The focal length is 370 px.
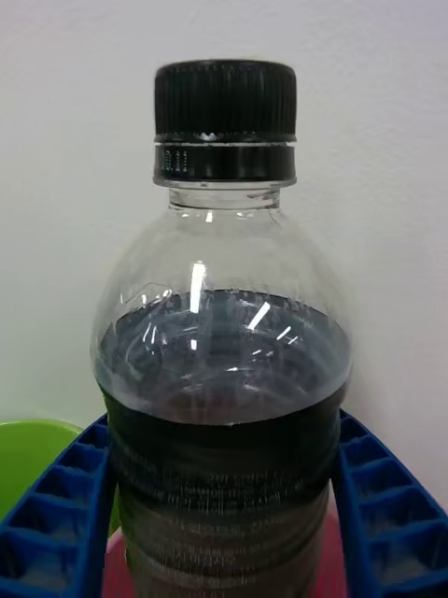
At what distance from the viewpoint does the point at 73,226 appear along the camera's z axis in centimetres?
21.8

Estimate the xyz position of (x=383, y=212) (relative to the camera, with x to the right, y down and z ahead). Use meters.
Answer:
(0.080, -0.044, 0.180)

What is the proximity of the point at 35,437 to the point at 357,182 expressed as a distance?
29.5 cm

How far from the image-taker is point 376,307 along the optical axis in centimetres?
19.6

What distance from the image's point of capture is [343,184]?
0.180 m

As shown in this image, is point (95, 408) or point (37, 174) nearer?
point (37, 174)

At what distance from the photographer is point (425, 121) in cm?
16.5

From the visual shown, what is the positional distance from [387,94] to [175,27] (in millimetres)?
104

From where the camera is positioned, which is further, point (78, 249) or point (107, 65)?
point (78, 249)

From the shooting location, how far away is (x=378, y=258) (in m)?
0.188

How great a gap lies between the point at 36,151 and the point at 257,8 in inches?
5.37

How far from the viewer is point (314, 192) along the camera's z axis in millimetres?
185

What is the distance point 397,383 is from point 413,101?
0.473 feet

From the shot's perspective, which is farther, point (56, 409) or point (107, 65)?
point (56, 409)

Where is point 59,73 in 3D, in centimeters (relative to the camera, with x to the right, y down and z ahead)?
(-8.4, -11.9, 18.8)

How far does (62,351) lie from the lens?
26.4cm

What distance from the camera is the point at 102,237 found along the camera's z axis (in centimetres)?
21.6
